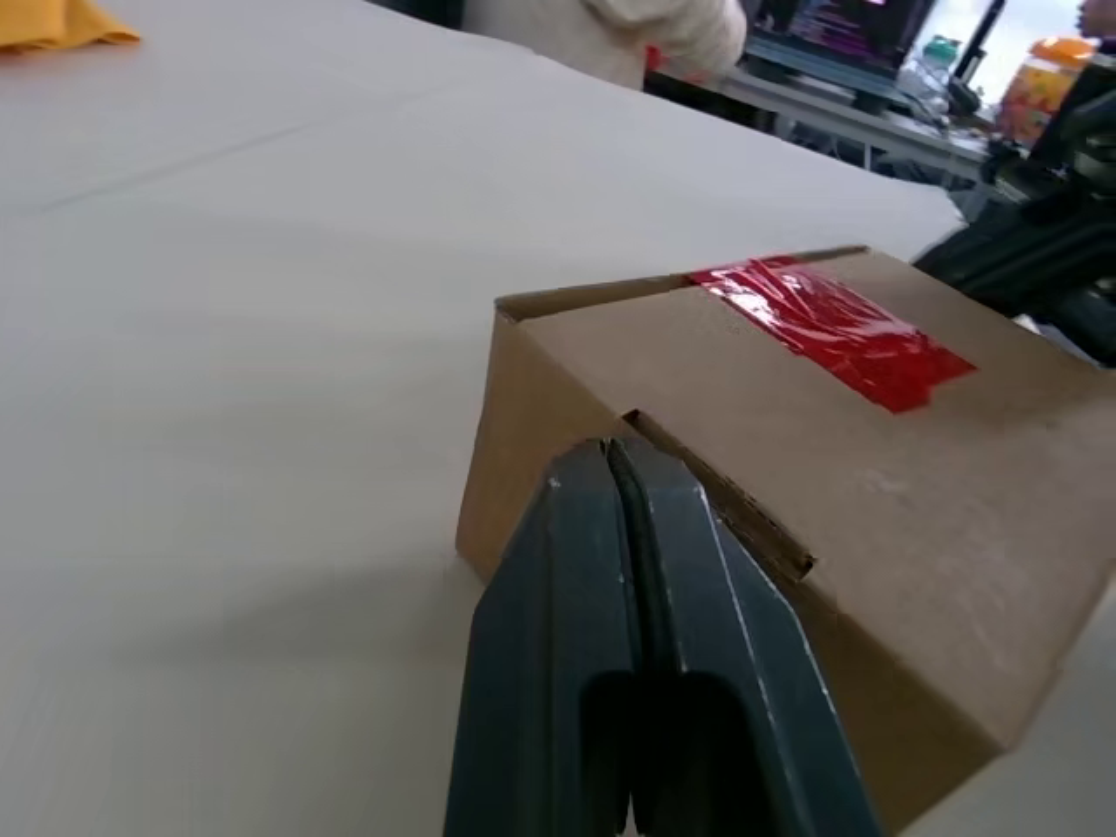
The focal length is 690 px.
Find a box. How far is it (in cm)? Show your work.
Position in the image: (932, 536)
Edges: (496, 322), (1071, 641)
Span in the image = sqrt((1071 - 496)^2 + (641 - 322)^2) = 658 px
Physical span: about 9.6 cm
Depth = focal length * physical span / span in the image = 690 * 9.6 / 658 = 10.1 cm
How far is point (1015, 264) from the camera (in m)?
0.19
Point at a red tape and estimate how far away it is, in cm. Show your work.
Position in the image: (820, 318)
Edges: (736, 265), (932, 388)
Span in the image = sqrt((932 - 736)^2 + (388 - 265)^2) = 231 px
Physical span: about 5.3 cm
Depth = focal length * physical span / span in the image = 690 * 5.3 / 231 = 15.8 cm
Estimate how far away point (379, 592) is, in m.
0.12
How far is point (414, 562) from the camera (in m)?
0.13
